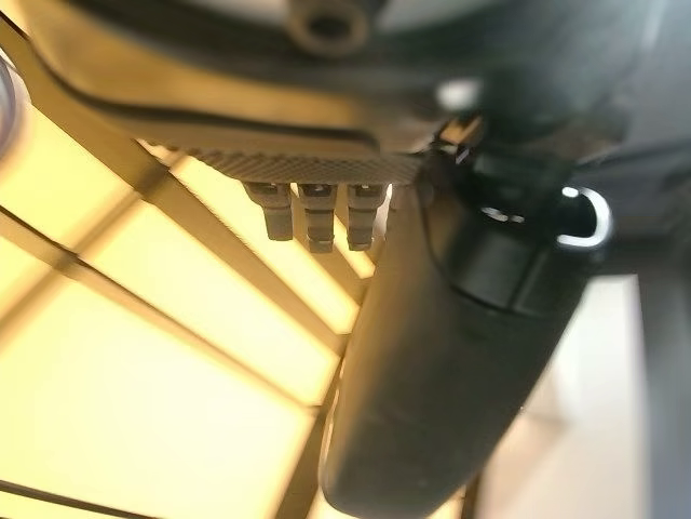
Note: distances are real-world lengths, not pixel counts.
Give me the direct distance from the spot at pixel 317,160 to the spot at pixel 393,448. Round it. Tell me briefly. -> Looks like 8 centimetres.
Looking at this photo, what's the depth of the spot at pixel 317,160? Round it. Tell me briefly. -> Estimated at 6 centimetres.
Find the depth of the spot at pixel 242,145. Round it. Tell me briefly. -> 6 centimetres from the camera.
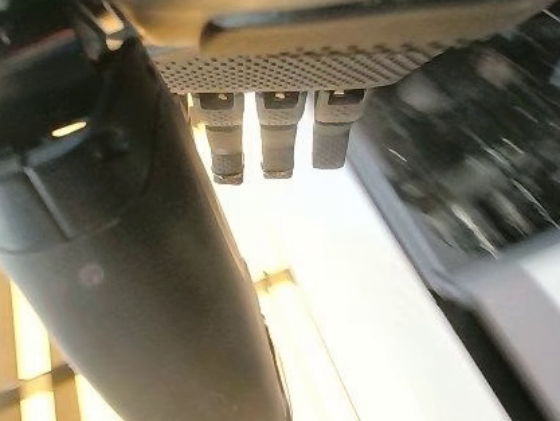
Give me the direct distance from the spot at pixel 212,320 to the spot at pixel 163,297. Round it. Tell me briefly. -> Looks like 1 centimetre.
Looking at this photo, what's the depth of the spot at pixel 109,3? Round it. Tell me briefly. -> Estimated at 5 centimetres.
Find the depth of the spot at pixel 212,320. Round it. Tell me briefly. -> 7 centimetres from the camera.
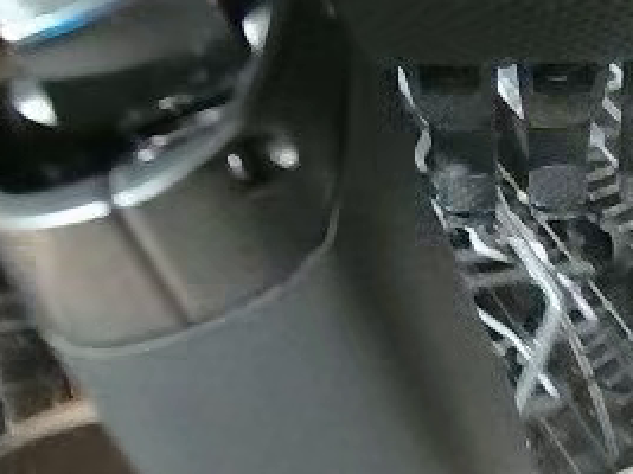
Looking at this photo, what's the depth of the spot at pixel 340,268? Round it. Tell me briefly. -> Estimated at 6 centimetres.
Find the depth of the spot at pixel 178,375. Round it. Tell me briefly. -> 6 centimetres from the camera.
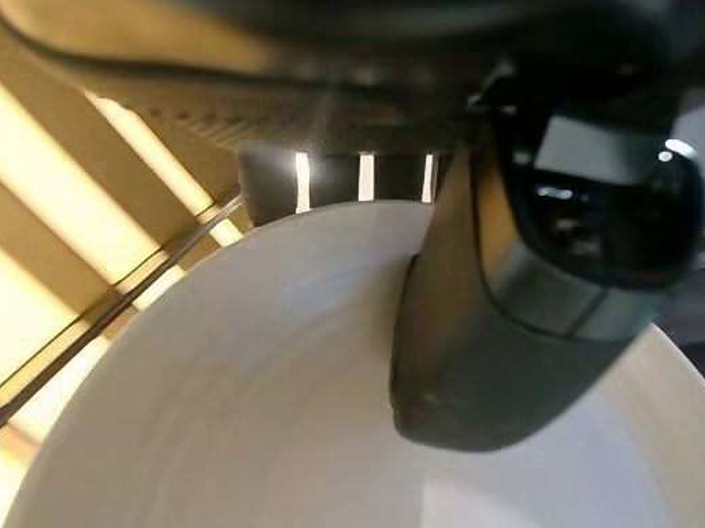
Looking at this photo, what's the depth of the spot at pixel 500,501? Round it. Tell me briefly. -> Estimated at 11 centimetres.
Find the depth of the spot at pixel 667,406. Round it. Tell me briefly. -> 11 centimetres from the camera.
